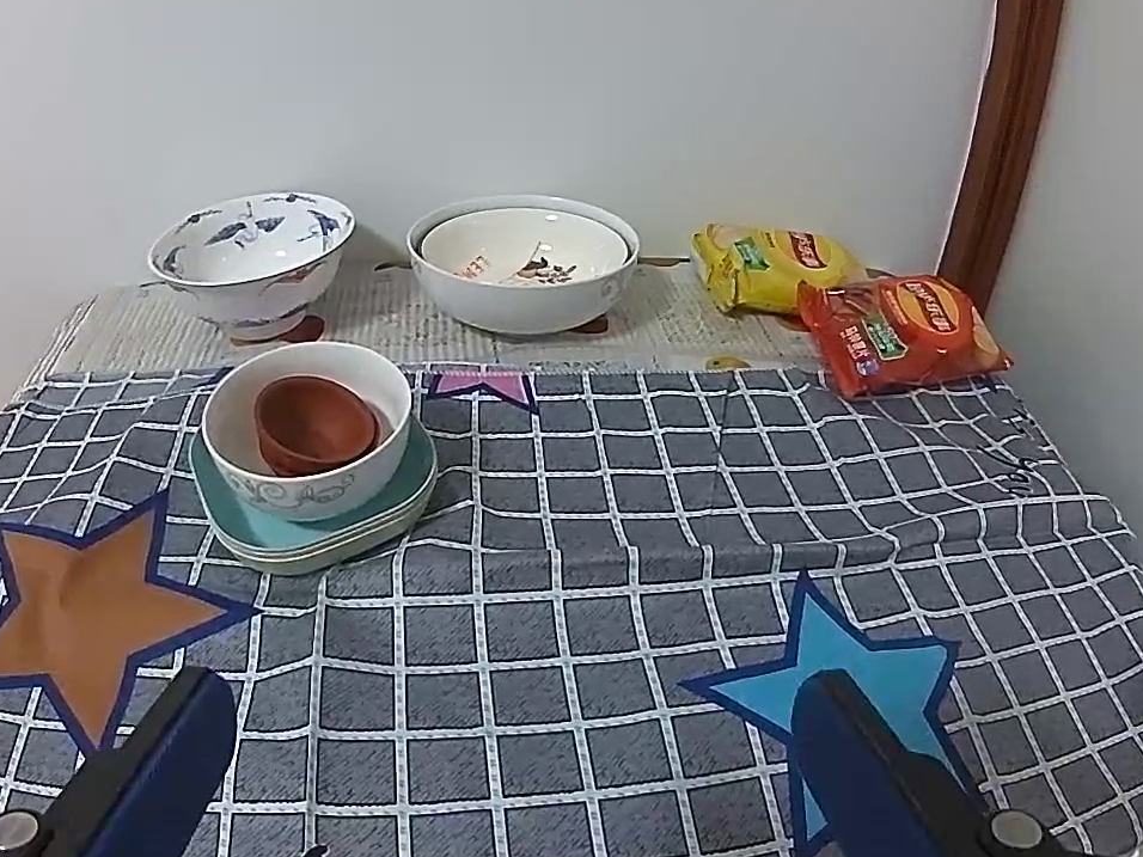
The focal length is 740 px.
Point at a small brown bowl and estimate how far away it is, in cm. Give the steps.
Position in the image: (310, 423)
Opposite edges: (255, 434), (371, 411)
Apparent span = √((371 − 255)² + (434 − 411)²) = 118 px
True span ≈ 7.1 cm
Distance from the camera = focal length × true span / apparent span = 740 × 7.1 / 118 = 44.5 cm
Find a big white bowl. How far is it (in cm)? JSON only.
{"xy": [509, 261], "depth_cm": 67.3}
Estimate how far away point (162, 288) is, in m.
0.668
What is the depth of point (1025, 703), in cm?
34.0
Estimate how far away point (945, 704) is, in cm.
34.3
